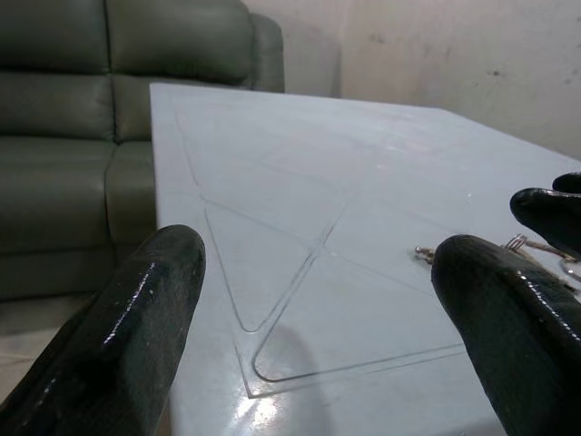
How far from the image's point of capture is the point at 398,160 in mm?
479

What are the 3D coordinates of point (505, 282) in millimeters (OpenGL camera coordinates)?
(42, -13, -73)

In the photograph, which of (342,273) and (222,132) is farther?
(222,132)

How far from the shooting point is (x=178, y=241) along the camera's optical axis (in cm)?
8.9

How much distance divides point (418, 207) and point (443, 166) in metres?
0.174

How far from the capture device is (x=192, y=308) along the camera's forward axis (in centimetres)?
9.3

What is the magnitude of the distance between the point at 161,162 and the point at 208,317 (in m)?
0.222

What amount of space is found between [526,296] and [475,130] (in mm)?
787

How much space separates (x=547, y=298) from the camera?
66 millimetres

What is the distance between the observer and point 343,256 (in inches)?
9.52

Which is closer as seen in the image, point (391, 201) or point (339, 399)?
point (339, 399)

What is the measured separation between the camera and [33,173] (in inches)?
34.68

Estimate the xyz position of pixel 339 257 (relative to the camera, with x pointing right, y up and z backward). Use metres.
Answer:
(0.028, -0.027, -0.240)

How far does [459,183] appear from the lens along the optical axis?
42.9 cm

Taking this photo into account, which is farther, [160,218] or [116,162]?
[116,162]

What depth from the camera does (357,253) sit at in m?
0.247

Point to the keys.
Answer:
(427, 253)

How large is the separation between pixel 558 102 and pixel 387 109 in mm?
447
